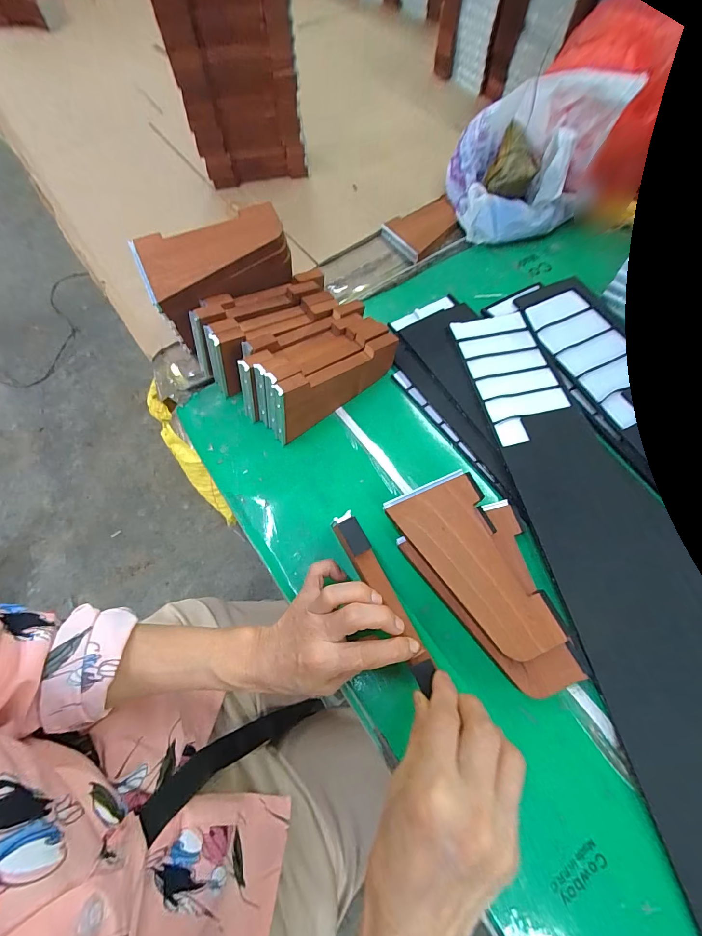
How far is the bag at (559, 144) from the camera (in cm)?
48.0
